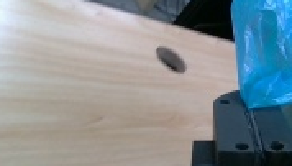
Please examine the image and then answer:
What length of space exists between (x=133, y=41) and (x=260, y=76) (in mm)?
369

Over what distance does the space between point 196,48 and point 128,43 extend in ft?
0.469

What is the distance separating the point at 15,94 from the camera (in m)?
0.309

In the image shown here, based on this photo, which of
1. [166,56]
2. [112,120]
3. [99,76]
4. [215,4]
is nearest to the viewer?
[112,120]

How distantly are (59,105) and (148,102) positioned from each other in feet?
0.342

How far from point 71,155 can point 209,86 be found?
10.21 inches

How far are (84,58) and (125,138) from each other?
0.340 ft

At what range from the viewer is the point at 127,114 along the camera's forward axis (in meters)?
0.363

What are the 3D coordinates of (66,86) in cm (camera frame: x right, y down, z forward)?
(-7.1, 0.4, 34.6)

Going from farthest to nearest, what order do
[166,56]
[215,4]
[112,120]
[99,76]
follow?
[215,4] → [166,56] → [99,76] → [112,120]

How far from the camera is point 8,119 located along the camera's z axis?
288mm

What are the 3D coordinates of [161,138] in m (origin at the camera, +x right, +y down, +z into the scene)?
(0.017, 0.057, 0.365)

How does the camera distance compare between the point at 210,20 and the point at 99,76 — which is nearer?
the point at 99,76

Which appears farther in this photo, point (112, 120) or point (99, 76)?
point (99, 76)

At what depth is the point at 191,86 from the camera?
471 millimetres

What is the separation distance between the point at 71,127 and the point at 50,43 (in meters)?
0.104

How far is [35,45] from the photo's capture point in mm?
363

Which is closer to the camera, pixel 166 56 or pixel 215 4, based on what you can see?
pixel 166 56

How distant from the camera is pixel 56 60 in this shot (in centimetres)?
36.4

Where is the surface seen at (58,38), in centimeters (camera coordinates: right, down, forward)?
(-8.7, -4.5, 38.8)

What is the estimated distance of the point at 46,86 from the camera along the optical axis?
1.091 ft

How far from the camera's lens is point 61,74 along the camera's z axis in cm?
35.3

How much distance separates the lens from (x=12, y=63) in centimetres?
33.1
